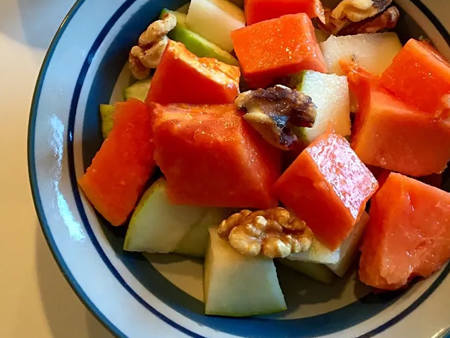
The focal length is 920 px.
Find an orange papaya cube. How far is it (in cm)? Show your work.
Location: (122, 163)
Endpoints: (105, 217), (139, 100)
Span in pixels = sqrt((139 - 105)^2 + (217 - 100)^2) = 122 px
True span ≈ 4.7 cm
Depth = focal length * true span / span in pixels = 920 * 4.7 / 122 = 35.4 cm
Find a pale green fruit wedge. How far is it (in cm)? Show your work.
Location: (239, 282)
Endpoints: (205, 256), (280, 312)
Span in pixels = sqrt((280 - 205)^2 + (312 - 256)^2) = 94 px
True span ≈ 3.5 cm
Depth = focal length * true span / span in pixels = 920 * 3.5 / 94 = 34.3 cm
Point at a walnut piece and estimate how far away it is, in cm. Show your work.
Location: (266, 233)
Endpoints: (218, 229), (312, 236)
Span in pixels = sqrt((312 - 218)^2 + (236 - 229)^2) = 94 px
True span ≈ 3.5 cm
Depth = focal length * true span / span in pixels = 920 * 3.5 / 94 = 34.3 cm
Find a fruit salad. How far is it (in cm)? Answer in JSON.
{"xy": [286, 139], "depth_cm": 34.7}
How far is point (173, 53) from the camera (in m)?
0.357
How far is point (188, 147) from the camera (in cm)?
34.5
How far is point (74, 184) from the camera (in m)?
0.357
